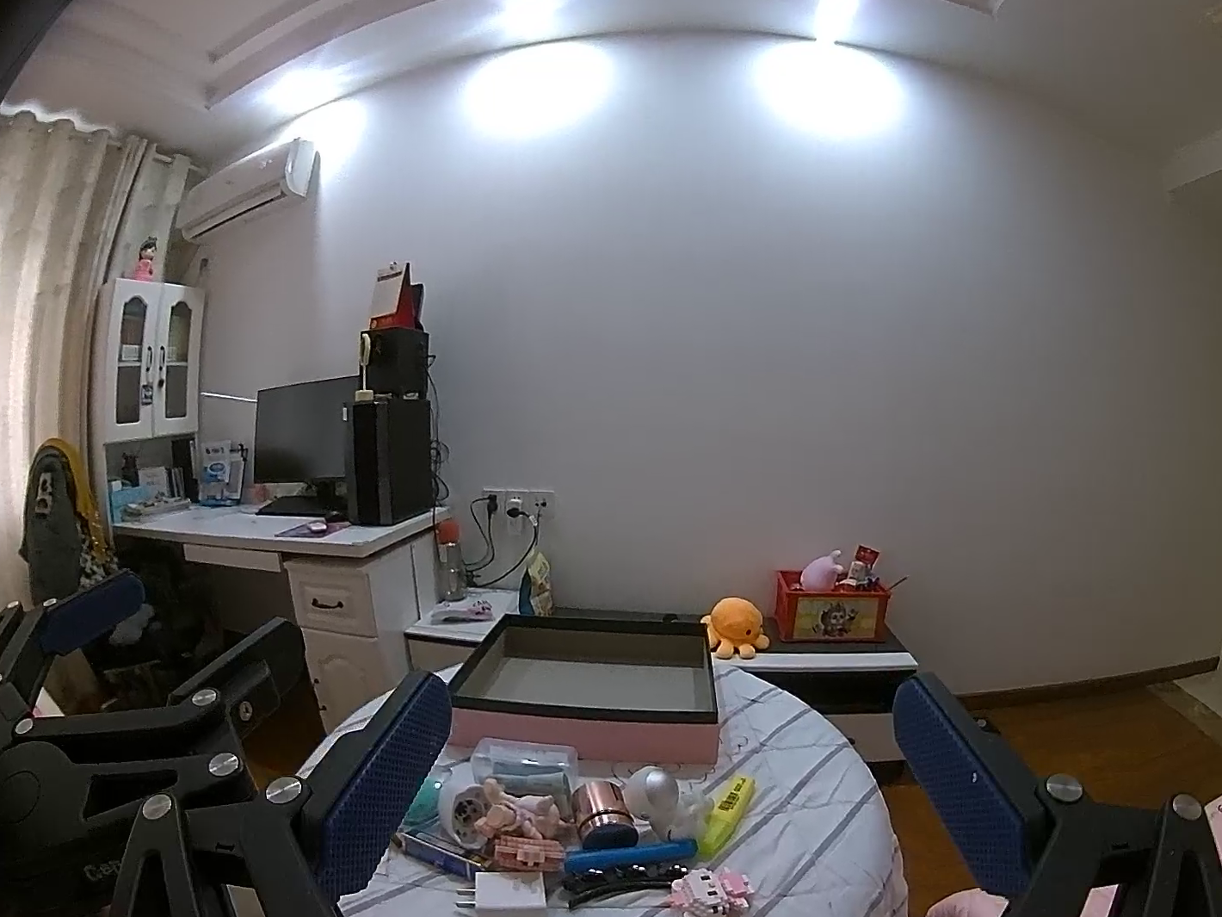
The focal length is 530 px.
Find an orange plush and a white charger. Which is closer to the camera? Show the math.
Orange plush: pixel (733, 622), depth ≈ 142.5 cm
White charger: pixel (499, 898), depth ≈ 27.9 cm
Depths: 27.9 < 142.5
Answer: white charger
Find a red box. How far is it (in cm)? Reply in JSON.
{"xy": [839, 614], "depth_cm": 148.9}
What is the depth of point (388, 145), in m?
1.465
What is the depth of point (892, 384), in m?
1.564
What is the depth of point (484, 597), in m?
1.645
